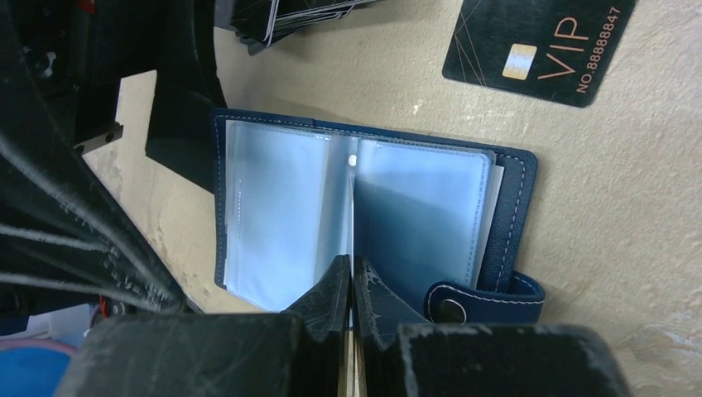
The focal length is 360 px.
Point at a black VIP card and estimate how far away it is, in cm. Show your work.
Position in the image: (532, 49)
Endpoints: (457, 21), (612, 54)
Size in the image = √((612 - 457)² + (54 - 21)²) = 158 px
Real size ≈ 5.3 cm
Depth = focal length × real size / size in the image = 360 × 5.3 / 158 = 12.1 cm
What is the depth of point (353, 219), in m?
0.164
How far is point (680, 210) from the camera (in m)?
0.099
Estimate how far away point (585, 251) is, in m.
0.114
